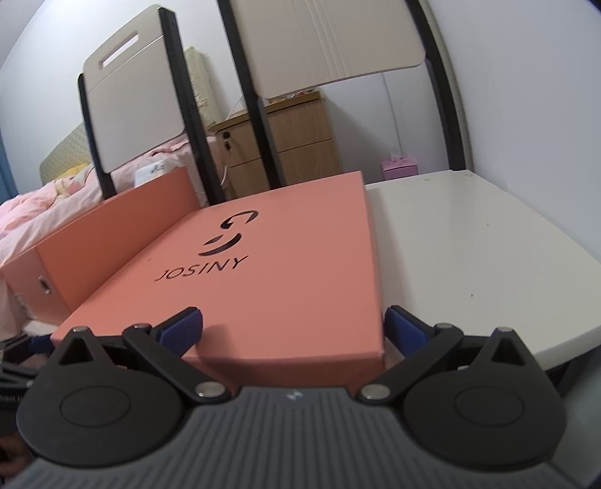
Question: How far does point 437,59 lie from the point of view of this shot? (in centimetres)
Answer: 33.0 cm

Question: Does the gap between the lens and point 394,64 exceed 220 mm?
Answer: yes

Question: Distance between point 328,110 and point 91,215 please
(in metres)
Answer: 1.183 m

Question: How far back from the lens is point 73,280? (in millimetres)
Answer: 248 mm

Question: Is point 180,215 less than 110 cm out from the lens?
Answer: yes

